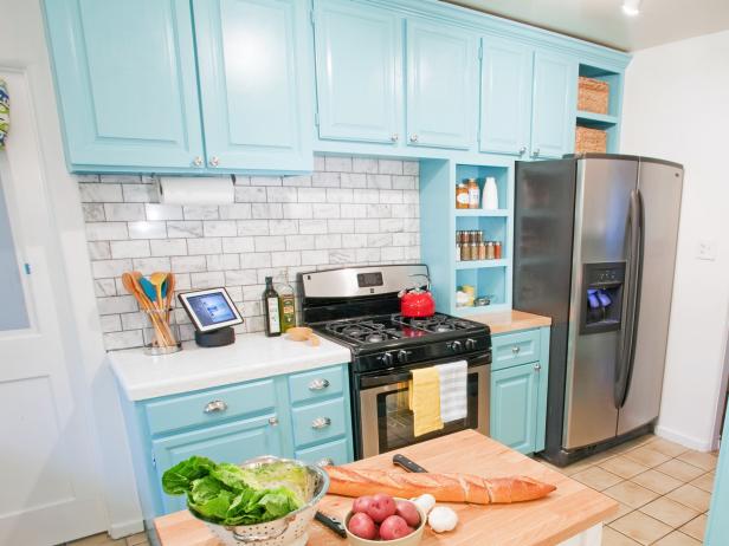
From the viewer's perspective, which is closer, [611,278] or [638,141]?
[611,278]

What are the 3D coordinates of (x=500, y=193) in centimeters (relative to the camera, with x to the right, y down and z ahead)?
(87, -51, 264)

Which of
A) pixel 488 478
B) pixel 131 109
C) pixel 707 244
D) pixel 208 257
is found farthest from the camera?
pixel 707 244

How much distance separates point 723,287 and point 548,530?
253cm

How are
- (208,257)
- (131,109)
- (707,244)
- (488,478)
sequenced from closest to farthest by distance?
(488,478) → (131,109) → (208,257) → (707,244)

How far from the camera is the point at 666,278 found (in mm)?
2662

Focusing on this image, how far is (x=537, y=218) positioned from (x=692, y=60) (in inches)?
55.3

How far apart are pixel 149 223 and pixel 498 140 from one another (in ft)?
6.43

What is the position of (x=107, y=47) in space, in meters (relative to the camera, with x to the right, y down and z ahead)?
(-0.95, -0.83, 1.52)

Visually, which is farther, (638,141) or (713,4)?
(638,141)

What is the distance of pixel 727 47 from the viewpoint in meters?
2.43

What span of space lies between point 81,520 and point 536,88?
11.2 ft

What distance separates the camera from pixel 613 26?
2.44 meters

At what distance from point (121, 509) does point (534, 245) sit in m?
2.68

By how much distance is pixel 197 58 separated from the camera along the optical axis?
5.46ft

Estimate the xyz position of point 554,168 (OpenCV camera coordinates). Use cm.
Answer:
(110, -60, 238)

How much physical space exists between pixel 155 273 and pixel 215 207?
44cm

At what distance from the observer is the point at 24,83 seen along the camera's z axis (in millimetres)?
1751

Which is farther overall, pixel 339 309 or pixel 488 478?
pixel 339 309

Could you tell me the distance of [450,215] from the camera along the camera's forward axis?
241 centimetres

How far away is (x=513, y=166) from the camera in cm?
256

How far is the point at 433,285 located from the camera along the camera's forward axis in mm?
2605

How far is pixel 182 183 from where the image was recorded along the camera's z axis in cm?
180
